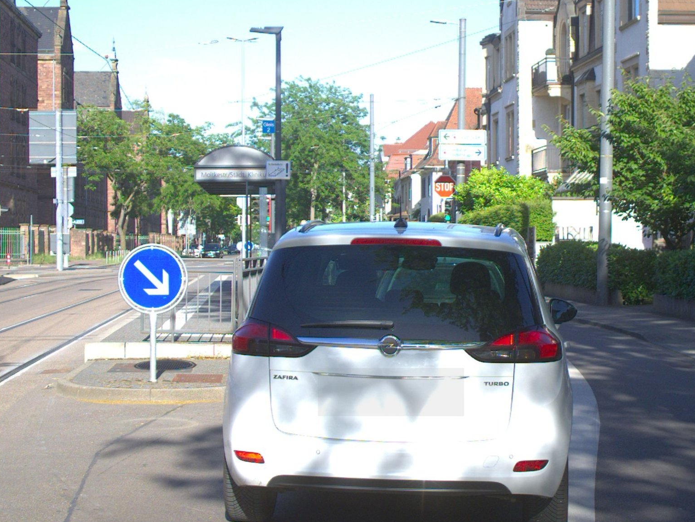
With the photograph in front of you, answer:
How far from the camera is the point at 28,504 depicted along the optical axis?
8.94 meters

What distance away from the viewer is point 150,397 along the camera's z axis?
1463 centimetres

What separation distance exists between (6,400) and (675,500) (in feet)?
24.1

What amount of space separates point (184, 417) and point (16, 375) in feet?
15.8

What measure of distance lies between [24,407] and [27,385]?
82.1 inches

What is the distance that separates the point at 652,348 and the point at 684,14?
2906 cm

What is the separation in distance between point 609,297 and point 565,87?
2843 centimetres

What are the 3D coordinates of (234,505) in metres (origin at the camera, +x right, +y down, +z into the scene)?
(-0.58, 1.24, 7.96)

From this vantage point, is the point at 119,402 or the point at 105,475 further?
the point at 119,402

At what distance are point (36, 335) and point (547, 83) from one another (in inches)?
1770

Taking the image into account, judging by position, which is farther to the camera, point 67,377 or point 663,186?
point 663,186

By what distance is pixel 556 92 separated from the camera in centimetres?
6595

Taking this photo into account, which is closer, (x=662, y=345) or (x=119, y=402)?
(x=119, y=402)

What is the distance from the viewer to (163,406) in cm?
1415

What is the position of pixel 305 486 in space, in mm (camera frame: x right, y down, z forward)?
(-202, 1085, 7540)

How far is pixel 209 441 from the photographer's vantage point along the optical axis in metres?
11.7

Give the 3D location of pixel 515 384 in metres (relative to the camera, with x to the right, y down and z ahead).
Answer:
(0.81, 0.59, 7.46)

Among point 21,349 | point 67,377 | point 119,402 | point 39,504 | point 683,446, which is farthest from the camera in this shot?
point 21,349

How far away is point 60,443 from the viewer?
38.2 feet

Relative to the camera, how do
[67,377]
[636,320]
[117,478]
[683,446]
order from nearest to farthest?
1. [117,478]
2. [683,446]
3. [67,377]
4. [636,320]

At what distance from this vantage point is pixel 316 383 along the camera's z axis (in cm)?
758

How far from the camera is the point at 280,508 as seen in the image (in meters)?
8.39

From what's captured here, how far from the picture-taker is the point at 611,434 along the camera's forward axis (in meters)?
12.7
